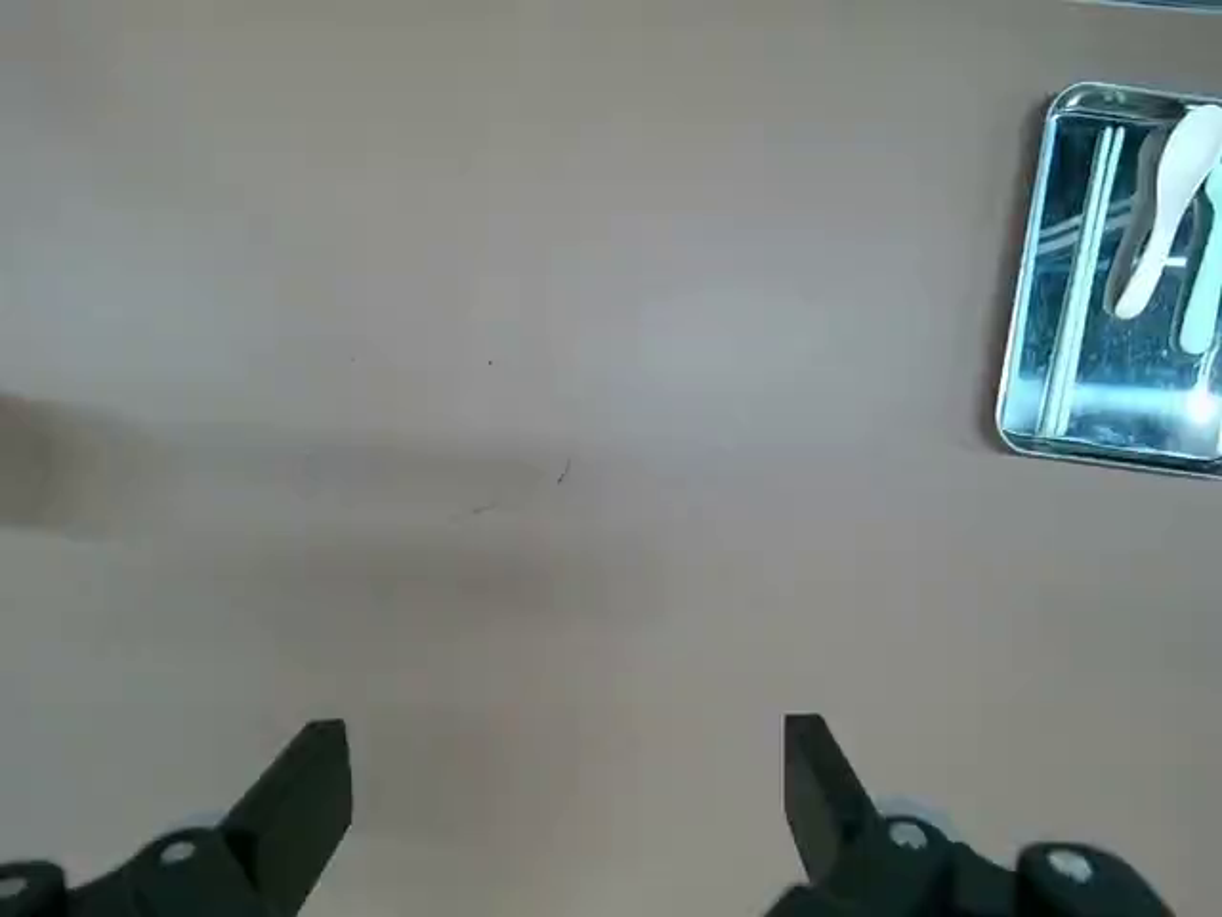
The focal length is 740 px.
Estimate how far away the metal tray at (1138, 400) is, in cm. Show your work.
Actual size ≈ 27.2 cm
Opposite edges: (1106, 462), (1149, 90)
Size in pixels = √((1149 − 1106)² + (462 − 90)²) = 374 px
Distance from the camera = focal length × actual size ÷ size in pixels = 740 × 27.2 ÷ 374 = 53.8 cm
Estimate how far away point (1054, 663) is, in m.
0.572
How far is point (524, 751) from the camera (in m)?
0.578
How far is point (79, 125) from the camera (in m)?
0.541
